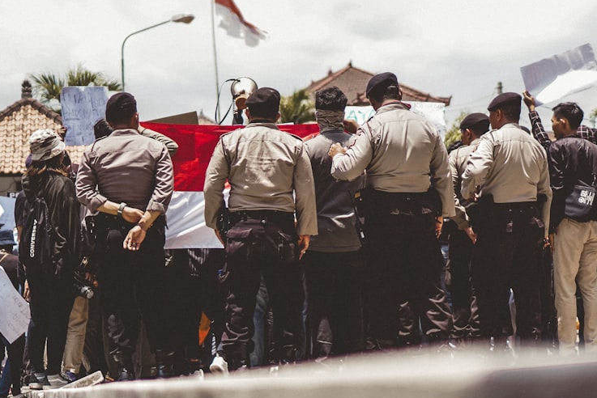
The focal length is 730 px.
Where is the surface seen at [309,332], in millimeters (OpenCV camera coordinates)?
(81, 933, 5137)

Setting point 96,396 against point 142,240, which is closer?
point 96,396

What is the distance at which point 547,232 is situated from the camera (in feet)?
17.7

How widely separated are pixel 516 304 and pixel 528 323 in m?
0.15

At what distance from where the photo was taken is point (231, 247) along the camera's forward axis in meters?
4.54

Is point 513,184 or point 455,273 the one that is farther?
point 455,273

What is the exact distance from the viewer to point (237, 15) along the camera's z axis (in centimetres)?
1224

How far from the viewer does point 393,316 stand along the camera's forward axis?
15.1ft

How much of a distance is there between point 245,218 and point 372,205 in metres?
0.80

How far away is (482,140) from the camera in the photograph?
5.00 m

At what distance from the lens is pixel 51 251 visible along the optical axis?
5.36 m

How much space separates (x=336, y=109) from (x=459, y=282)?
1.80 metres

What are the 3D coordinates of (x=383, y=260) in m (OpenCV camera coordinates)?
(0.53, 0.38, 4.54)

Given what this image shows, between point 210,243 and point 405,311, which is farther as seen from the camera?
point 210,243

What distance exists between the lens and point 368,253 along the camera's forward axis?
463 cm

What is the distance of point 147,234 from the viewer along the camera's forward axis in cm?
483

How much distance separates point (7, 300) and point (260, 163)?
3.25 m

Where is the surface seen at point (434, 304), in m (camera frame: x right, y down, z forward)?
(0.86, 0.67, 4.57)

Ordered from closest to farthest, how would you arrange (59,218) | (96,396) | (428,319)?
1. (96,396)
2. (428,319)
3. (59,218)

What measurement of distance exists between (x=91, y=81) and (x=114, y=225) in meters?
27.4

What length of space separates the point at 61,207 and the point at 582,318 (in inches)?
170

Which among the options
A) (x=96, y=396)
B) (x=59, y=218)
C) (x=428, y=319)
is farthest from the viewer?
(x=59, y=218)

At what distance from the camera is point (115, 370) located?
17.7 feet
